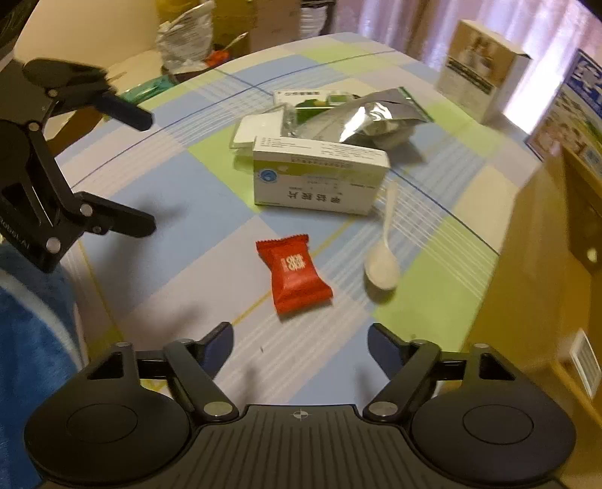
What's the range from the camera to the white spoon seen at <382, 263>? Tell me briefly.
25.3 cm or so.
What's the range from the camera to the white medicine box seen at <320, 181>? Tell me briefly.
25.1 cm or so.
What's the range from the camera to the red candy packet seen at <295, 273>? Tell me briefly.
22.6 cm or so.
